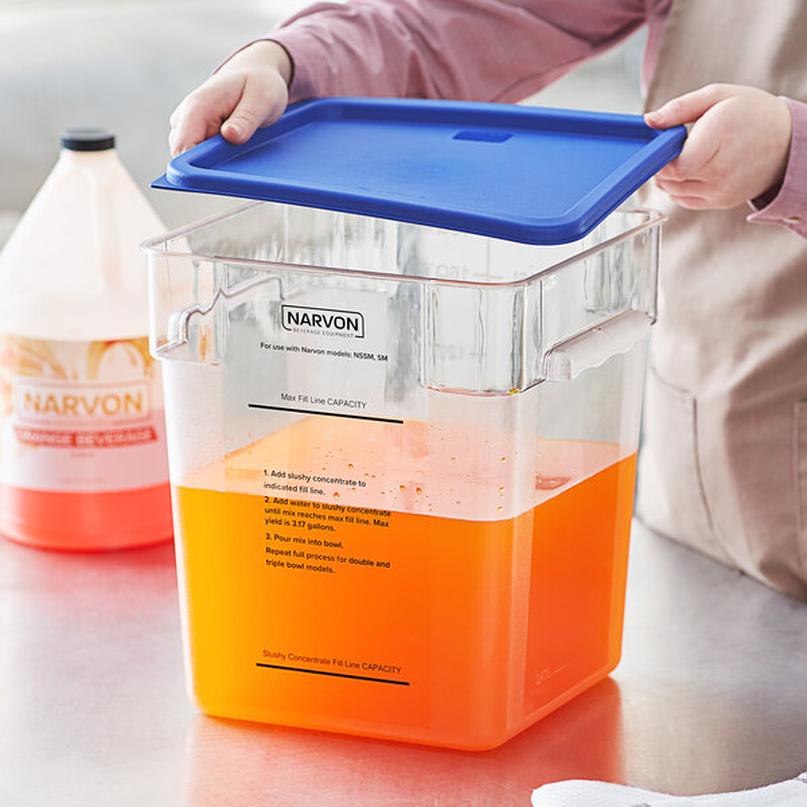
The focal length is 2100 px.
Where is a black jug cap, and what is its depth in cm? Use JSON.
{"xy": [88, 139], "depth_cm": 164.4}
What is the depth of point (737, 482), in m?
1.645
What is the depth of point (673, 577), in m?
1.643
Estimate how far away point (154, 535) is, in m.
1.694
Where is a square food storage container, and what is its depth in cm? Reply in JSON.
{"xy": [398, 464], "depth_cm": 130.1}
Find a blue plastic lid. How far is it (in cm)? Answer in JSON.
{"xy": [439, 163], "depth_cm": 132.8}
